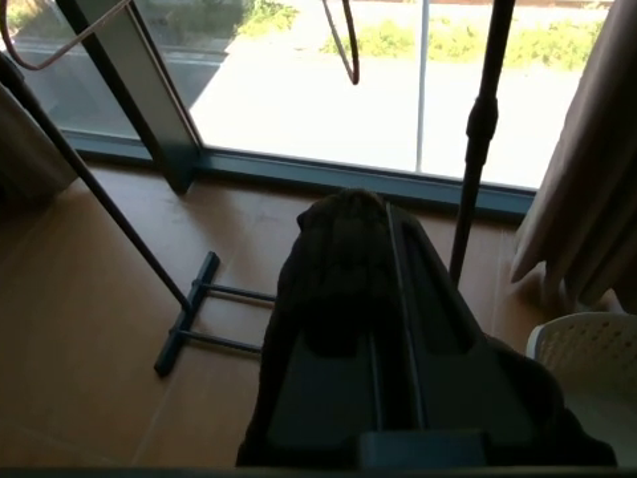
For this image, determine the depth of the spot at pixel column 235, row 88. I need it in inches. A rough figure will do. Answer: 55 inches
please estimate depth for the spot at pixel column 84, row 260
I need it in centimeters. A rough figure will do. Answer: 149 centimeters
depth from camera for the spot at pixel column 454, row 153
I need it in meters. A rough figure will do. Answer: 1.30 meters
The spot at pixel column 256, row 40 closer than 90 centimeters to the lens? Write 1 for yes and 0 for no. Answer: 0
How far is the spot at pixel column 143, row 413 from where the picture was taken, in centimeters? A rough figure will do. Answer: 117 centimeters
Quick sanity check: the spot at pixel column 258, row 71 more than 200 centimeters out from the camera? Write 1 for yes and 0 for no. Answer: 0
